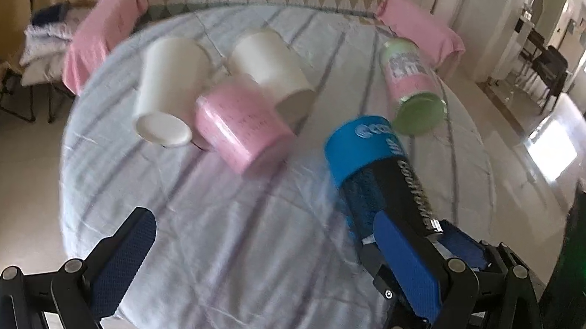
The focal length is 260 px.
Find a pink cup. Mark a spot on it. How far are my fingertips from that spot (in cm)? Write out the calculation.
Where the fingertips would meet: pixel (262, 202), depth ≈ 13.1 cm
Pink cup: pixel (236, 117), depth ≈ 19.4 cm
Forward = object depth - fingertip depth = 19.4 - 13.1 = 6.3 cm
Right of the fingertips ≈ -1.9 cm
Down from the fingertips ≈ -4.7 cm
Total distance = sqrt(forward^2 + right^2 + down^2) = sqrt(6.3^2 + (-1.9)^2 + (-4.7)^2) = 8.1 cm
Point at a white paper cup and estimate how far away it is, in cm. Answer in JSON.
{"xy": [177, 67], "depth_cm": 21.9}
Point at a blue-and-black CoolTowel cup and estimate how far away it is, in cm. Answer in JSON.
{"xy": [372, 171], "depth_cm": 17.2}
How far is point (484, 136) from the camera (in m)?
1.429
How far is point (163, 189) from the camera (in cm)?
20.1
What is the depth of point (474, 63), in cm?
186.1
